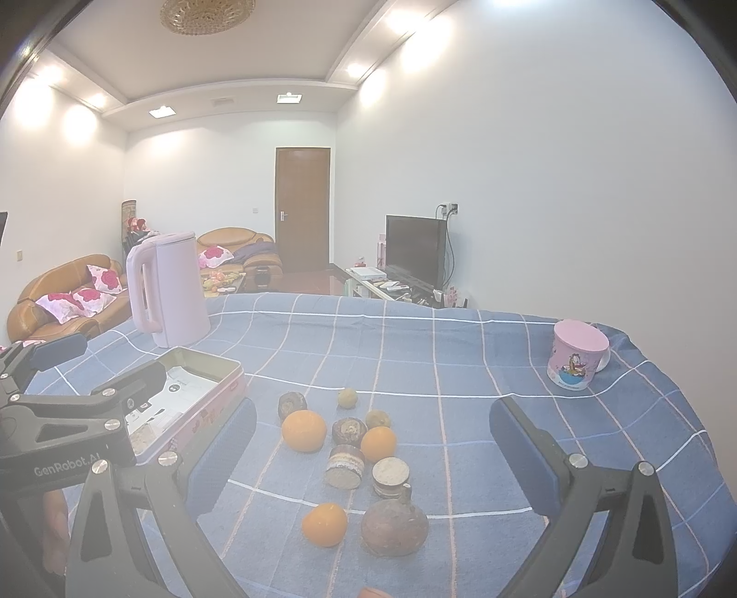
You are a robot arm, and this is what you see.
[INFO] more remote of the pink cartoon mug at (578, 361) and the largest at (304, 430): the pink cartoon mug
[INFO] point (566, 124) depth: 80 cm
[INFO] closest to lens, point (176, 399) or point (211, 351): point (176, 399)
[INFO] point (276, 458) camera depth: 25 cm
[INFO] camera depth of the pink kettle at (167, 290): 43 cm
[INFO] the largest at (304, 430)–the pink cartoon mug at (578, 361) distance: 39 cm
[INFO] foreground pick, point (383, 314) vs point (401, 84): point (383, 314)
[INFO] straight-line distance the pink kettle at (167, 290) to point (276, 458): 38 cm
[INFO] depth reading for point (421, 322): 50 cm
